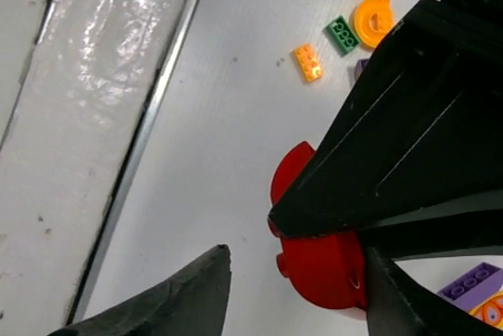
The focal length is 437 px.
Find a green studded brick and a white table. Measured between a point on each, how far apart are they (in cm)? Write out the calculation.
Green studded brick: at (342, 33), depth: about 40.3 cm
White table: at (225, 136), depth: about 39.2 cm
Difference in the image plane: about 14.4 cm
Depth difference = 40.3 - 39.2 = 1.1 cm
Total distance = sqrt(difference in the image plane^2 + depth difference^2) = sqrt(14.4^2 + 1.1^2) = 14.4 cm
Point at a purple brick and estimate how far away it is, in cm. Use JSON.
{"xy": [470, 286], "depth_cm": 44.2}
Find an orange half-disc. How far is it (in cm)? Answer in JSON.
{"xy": [370, 20], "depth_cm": 40.9}
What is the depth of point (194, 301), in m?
0.102
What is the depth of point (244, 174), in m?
0.400
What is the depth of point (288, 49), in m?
0.398
